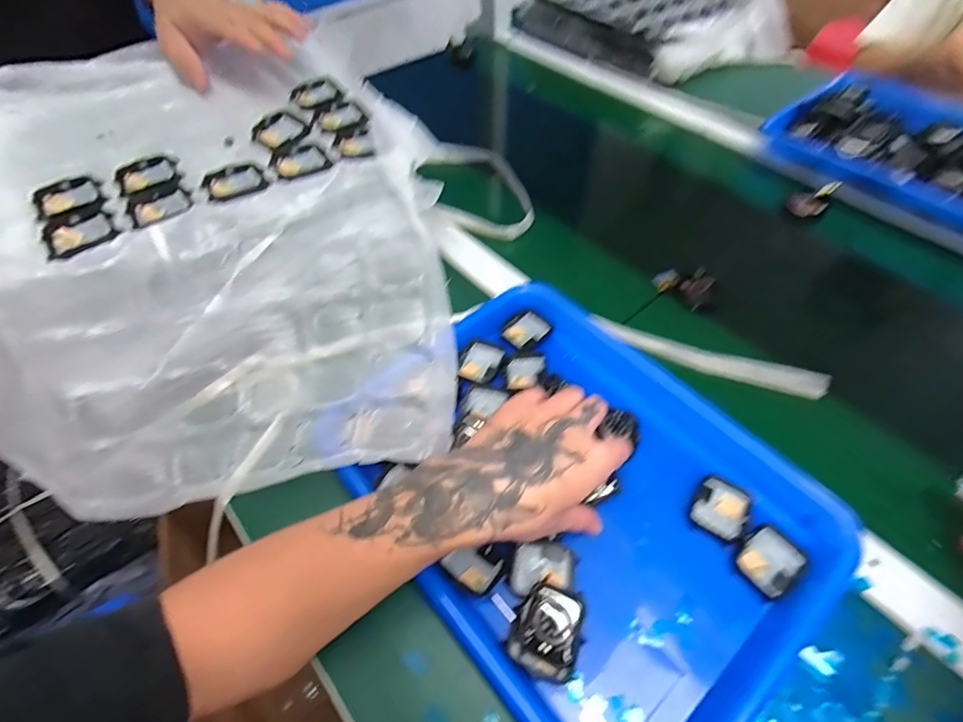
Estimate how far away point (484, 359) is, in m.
0.433
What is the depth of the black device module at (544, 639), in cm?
30.4
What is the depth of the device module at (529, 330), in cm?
45.8
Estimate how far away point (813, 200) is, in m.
0.552
